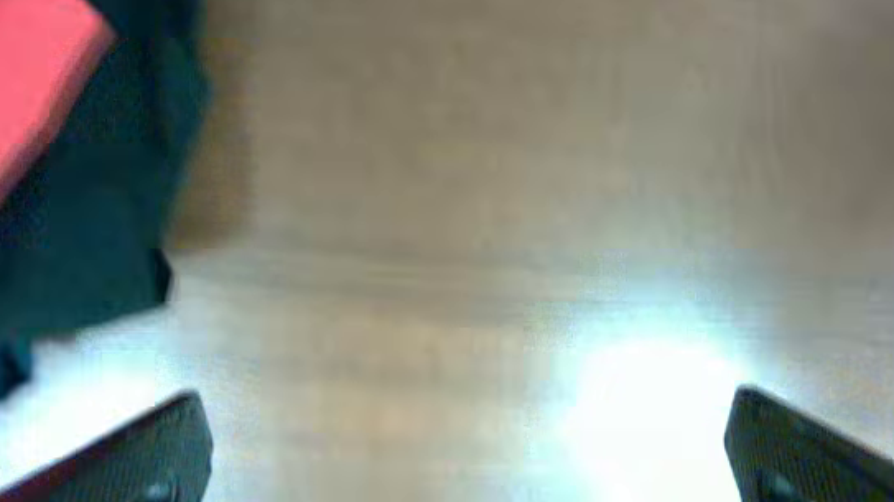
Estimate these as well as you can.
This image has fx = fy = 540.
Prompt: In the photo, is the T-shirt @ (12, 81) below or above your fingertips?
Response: Above

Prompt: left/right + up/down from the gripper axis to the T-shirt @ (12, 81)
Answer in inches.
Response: Left 7.0 inches, up 1.3 inches

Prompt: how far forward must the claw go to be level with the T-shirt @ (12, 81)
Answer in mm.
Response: 136 millimeters

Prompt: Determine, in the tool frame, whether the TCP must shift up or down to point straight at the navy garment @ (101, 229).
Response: Down

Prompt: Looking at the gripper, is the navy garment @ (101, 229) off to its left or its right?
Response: Left

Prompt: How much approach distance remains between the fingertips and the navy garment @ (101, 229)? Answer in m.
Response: 0.138 meters

